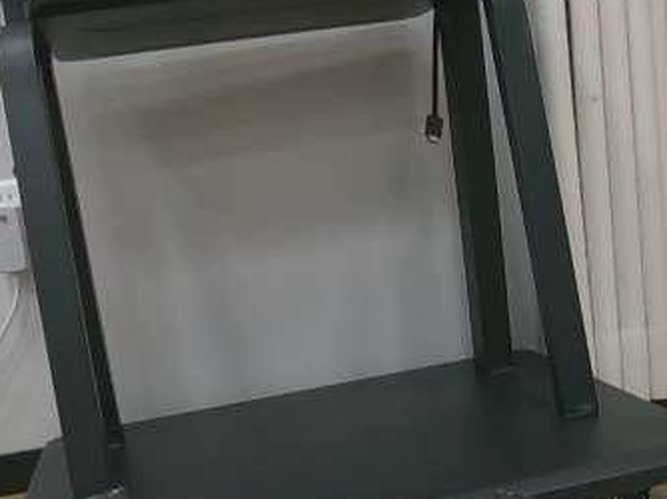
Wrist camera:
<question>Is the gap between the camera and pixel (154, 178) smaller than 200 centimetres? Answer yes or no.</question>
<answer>Yes</answer>
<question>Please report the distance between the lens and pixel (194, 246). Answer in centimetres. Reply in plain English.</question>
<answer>Seen from the camera, pixel (194, 246) lies at a depth of 107.5 centimetres.</answer>
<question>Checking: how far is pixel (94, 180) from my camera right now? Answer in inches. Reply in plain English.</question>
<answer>Pixel (94, 180) appears at a camera distance of 41.0 inches.</answer>
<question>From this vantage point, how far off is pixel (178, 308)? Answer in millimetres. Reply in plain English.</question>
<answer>Measured from the camera, pixel (178, 308) is 1077 millimetres away.</answer>
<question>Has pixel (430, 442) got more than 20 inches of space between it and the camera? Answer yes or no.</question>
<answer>Yes</answer>
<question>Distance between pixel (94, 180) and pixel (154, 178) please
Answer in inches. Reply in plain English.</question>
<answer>A straight line from pixel (94, 180) to pixel (154, 178) would be 3.1 inches long.</answer>
